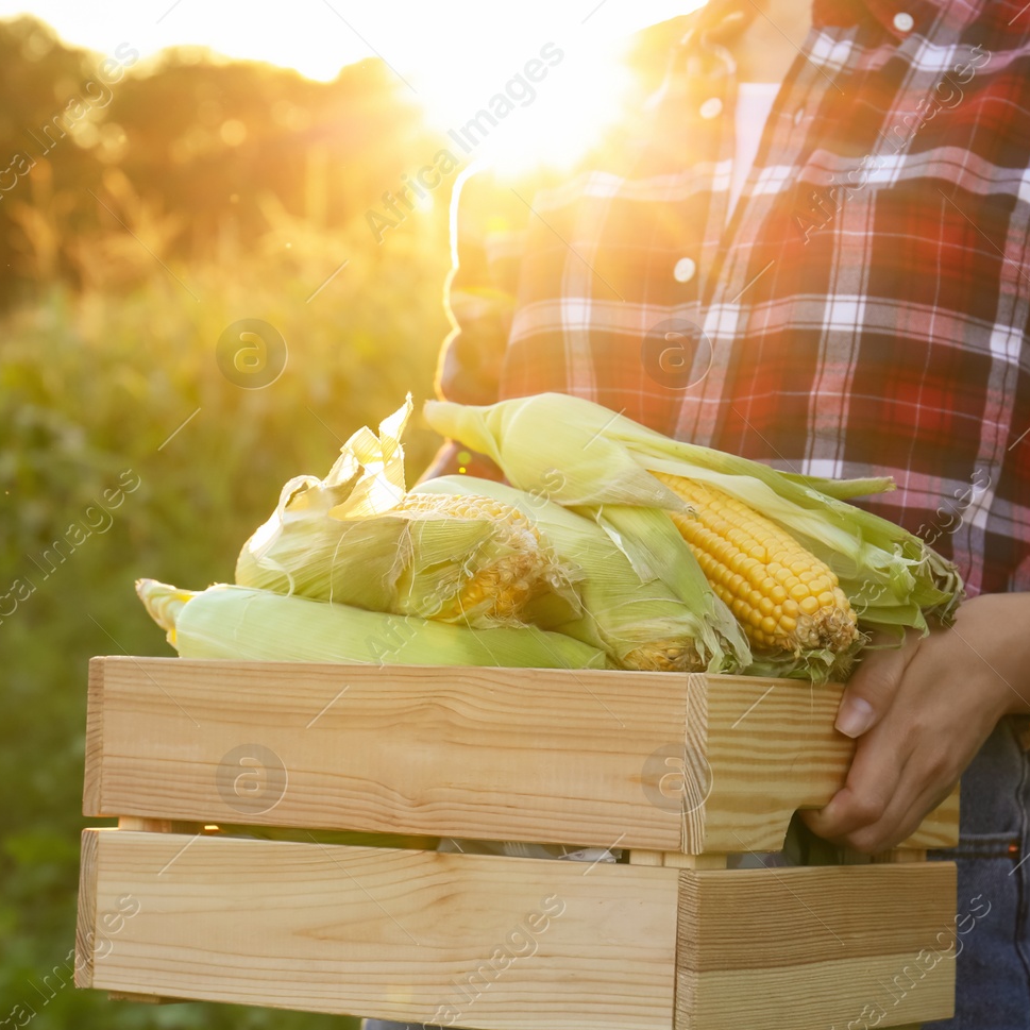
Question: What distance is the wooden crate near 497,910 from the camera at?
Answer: around 85.7 cm

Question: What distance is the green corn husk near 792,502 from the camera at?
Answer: around 93.1 cm

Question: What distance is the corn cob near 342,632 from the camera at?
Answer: around 90.8 cm

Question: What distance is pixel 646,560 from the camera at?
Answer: around 90.0 cm

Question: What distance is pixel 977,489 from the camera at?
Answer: around 99.9 cm

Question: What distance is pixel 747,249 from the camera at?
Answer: around 106.2 cm

